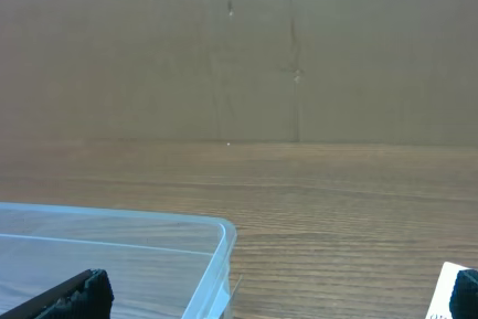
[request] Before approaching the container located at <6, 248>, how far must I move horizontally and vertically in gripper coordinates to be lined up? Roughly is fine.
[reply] Shift 26 cm to the left and 15 cm down.
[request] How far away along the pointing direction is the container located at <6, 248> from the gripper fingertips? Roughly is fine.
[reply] Around 20 cm to go.
